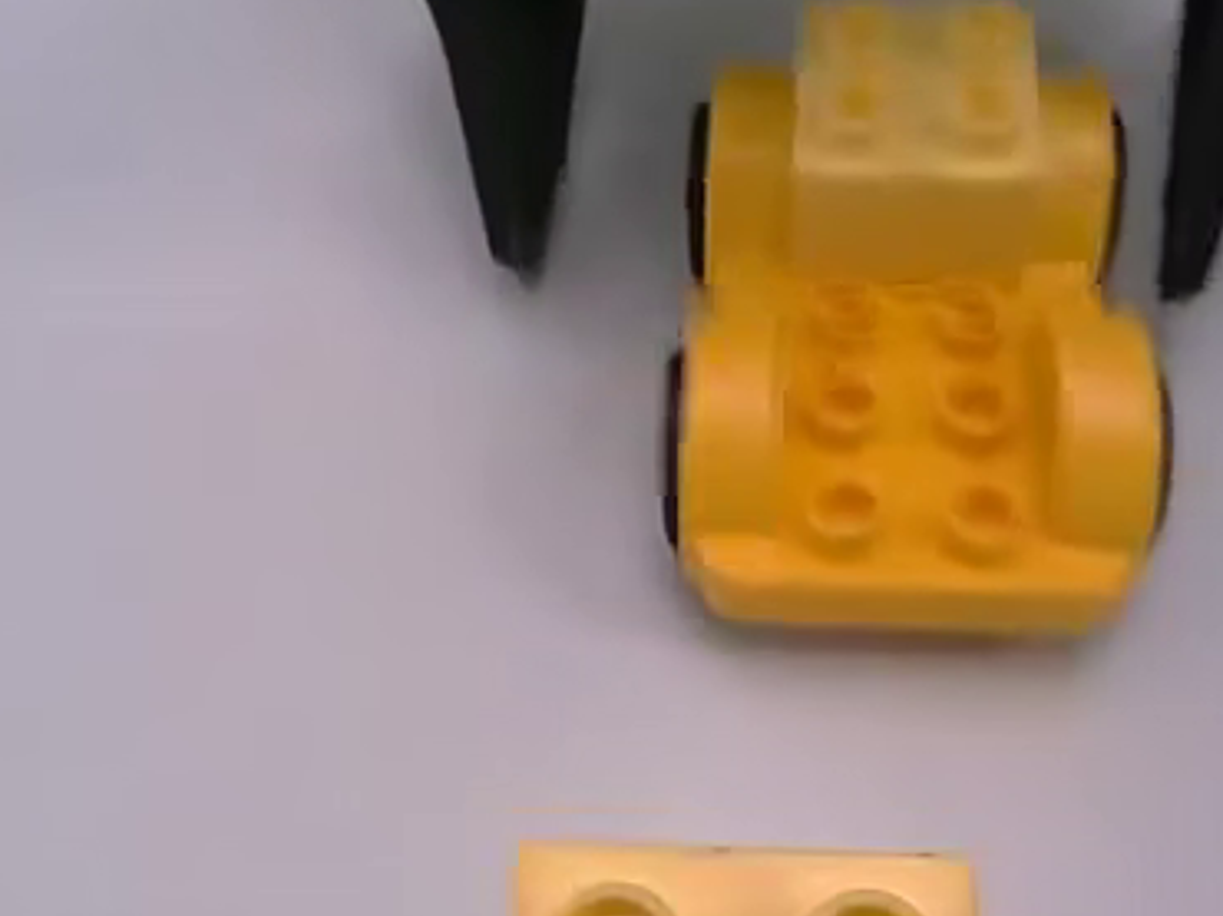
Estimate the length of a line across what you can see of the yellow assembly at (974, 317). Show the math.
Real span ≈ 5.4 cm
Opposite edges: (692, 317), (1138, 317)
Span in pixels = 1138 - 692 = 446 px
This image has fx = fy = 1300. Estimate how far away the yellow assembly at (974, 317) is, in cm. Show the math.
Distance = focal length * real span / span in pixels = 1300 * 5.4 / 446 = 15.7 cm
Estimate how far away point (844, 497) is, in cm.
15.1
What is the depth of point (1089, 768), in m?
0.156
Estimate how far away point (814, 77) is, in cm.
16.7
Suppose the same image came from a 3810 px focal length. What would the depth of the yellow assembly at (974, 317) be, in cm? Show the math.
Distance = focal length * real span / span in pixels = 3810 * 5.4 / 446 = 46.1 cm
